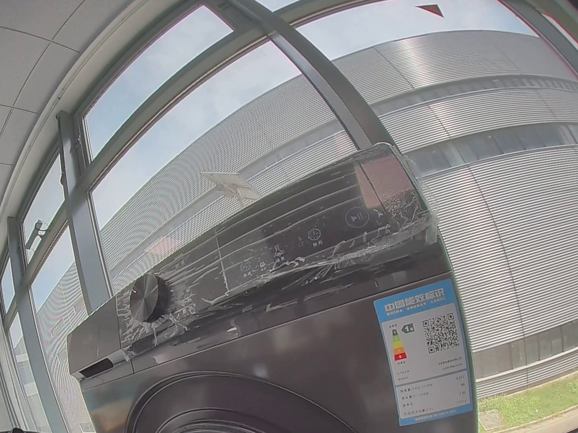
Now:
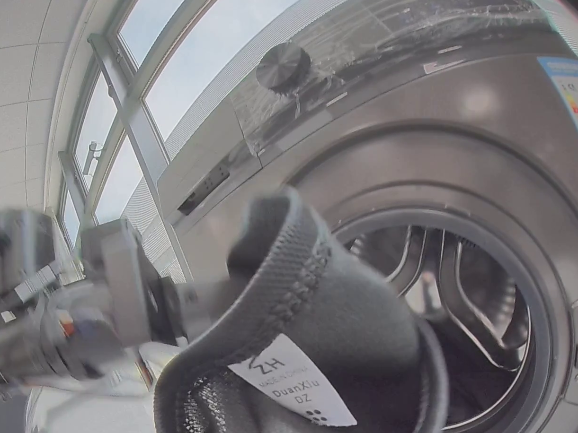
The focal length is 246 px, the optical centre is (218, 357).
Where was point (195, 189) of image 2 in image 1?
[91, 366]
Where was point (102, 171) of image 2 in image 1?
[43, 250]
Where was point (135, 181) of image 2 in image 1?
[69, 262]
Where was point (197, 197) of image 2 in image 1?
[93, 369]
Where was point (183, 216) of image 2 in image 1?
[84, 377]
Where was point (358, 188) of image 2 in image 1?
[195, 408]
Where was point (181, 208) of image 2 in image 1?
[82, 372]
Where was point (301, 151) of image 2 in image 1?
[157, 371]
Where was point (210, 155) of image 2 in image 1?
[100, 345]
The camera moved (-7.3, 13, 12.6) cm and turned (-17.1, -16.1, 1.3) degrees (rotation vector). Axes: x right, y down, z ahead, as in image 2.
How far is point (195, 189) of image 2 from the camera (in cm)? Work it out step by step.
Same point in image 1: (91, 366)
Lens distortion: too large to triangulate
Estimated depth ~ 30.7 cm
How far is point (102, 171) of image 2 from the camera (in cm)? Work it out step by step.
Same point in image 1: (43, 250)
Lens distortion: too large to triangulate
Estimated depth ~ 165.0 cm
